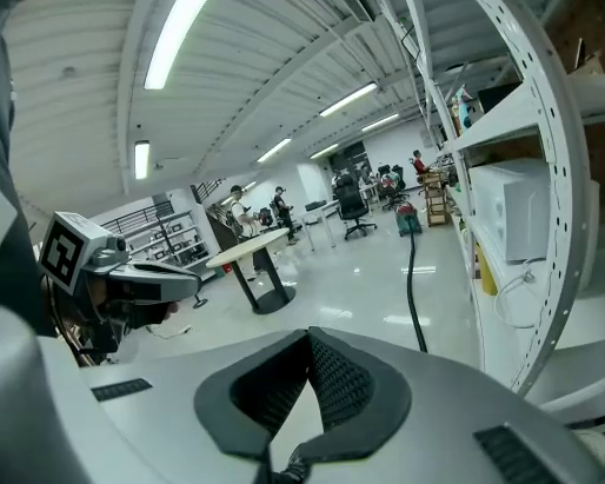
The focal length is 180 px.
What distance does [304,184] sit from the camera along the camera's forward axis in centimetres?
553.0

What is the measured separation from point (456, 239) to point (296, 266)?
2400mm

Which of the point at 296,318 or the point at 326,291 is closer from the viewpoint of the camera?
the point at 296,318

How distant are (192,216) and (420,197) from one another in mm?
6557

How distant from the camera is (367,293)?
5.209ft

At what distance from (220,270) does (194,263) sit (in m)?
0.72

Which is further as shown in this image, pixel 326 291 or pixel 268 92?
pixel 268 92

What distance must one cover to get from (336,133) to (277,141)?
2155 mm

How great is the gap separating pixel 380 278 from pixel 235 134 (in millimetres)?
3692

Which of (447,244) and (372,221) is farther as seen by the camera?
(372,221)

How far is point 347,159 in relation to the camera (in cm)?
592.8

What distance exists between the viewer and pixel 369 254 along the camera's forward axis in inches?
94.12

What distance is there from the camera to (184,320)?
2420 mm

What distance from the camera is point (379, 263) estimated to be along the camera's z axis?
80.99 inches

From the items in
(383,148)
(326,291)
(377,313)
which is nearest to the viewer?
(377,313)

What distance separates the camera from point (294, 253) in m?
3.83

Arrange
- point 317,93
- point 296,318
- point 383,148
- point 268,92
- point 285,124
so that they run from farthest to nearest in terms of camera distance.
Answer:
point 383,148
point 285,124
point 317,93
point 268,92
point 296,318

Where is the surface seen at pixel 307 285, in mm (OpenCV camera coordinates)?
(65, 549, 2214)

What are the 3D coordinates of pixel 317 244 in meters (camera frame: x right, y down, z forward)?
(0.325, 0.052, 3.945)

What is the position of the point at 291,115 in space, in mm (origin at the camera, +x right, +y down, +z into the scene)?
(-270, -2869, 3570)

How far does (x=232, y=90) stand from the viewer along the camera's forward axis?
209.6 centimetres

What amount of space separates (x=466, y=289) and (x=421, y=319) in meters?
0.47

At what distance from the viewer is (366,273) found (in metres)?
1.94
